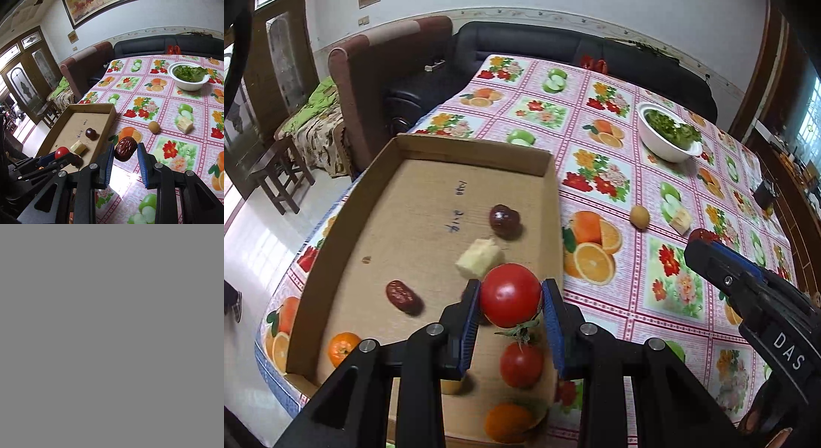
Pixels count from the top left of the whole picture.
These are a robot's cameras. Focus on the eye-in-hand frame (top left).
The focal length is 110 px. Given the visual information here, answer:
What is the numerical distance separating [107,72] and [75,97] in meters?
1.14

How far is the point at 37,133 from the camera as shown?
2144 mm

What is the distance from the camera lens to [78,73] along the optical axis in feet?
4.31

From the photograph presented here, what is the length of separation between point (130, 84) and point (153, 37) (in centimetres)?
126.6

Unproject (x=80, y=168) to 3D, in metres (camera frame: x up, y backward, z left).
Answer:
(-0.134, -0.223, 0.080)

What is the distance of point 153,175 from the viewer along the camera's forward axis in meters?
0.06

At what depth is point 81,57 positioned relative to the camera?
4.181 feet

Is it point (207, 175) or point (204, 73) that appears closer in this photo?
point (207, 175)

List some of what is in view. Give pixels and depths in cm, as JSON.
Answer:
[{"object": "worktop", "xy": [198, 107], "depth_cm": 22.1}, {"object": "dried red date", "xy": [125, 151], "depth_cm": 10.8}]

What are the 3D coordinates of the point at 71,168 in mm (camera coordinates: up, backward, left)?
(-140, -230, 109)

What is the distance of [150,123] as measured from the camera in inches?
9.05

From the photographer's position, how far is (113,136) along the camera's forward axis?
26.6cm

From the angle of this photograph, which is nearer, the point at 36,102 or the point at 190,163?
the point at 190,163

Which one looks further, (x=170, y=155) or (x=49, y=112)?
(x=49, y=112)

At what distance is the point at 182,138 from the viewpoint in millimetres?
187

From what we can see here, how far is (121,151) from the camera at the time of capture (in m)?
0.11

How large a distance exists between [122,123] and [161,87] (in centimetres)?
19.3

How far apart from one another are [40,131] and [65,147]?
2588 millimetres
